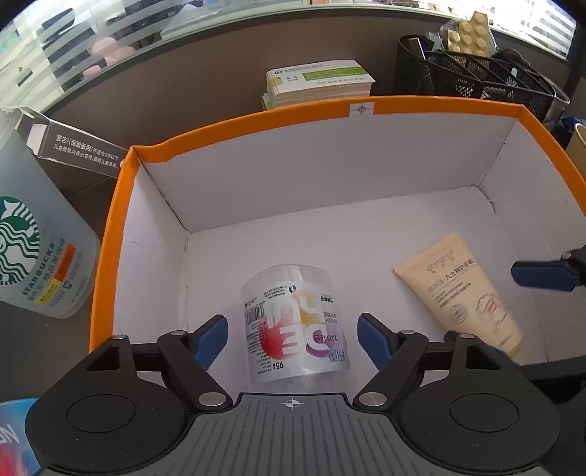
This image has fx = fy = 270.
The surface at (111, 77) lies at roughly 182mm from the camera.
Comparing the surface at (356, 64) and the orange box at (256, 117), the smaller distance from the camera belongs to the orange box at (256, 117).
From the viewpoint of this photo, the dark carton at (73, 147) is 147mm away.
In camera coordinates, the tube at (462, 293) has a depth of 158mm.
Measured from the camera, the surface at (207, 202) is 194mm away.
